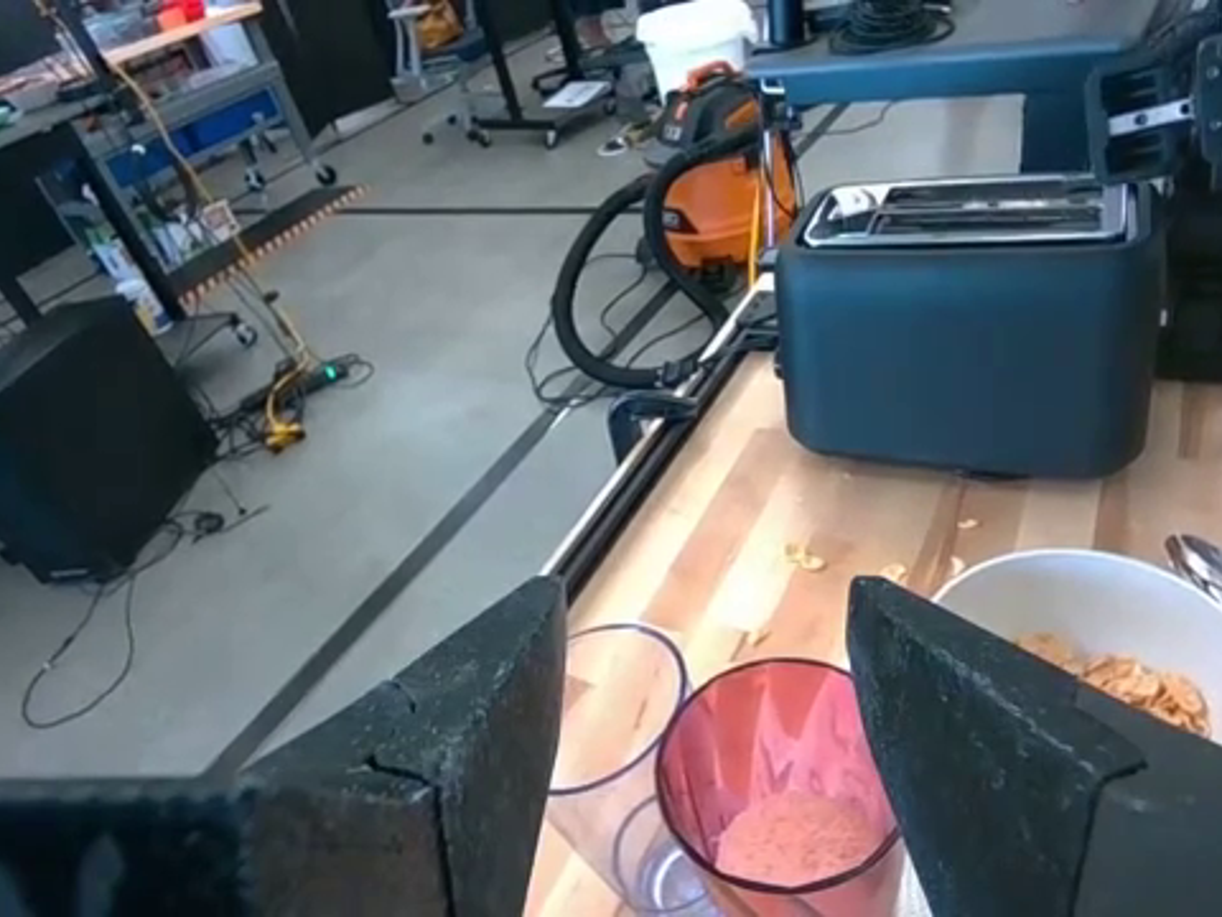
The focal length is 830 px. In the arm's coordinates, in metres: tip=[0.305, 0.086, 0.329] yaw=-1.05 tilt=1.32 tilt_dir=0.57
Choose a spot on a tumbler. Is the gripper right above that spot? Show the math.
Tumbler: at (780, 803)
Going straight down, the gripper lands: below the picture
Offset right in the picture ~ 0.003 m
Offset up in the picture ~ 0.123 m
Picture right, in the arm's axes = (cos(yaw), sin(yaw)) = (cos(-1.05), sin(-1.05)) = (0.498, -0.867)
Picture up, in the arm's axes = (-sin(yaw), cos(yaw)) = (0.867, 0.498)
Move = offset right * picture right + offset up * picture up = 0.003 * (0.498, -0.867) + 0.123 * (0.867, 0.498) = (0.108, 0.059) m
Goal = tip + move = (0.305, 0.086) + (0.108, 0.059) = (0.413, 0.145) m
Length of the move = sqrt(0.108**2 + 0.059**2) = 0.123 m
Lined up (within 0.02 m)? 0.123 >= 0.02, so no
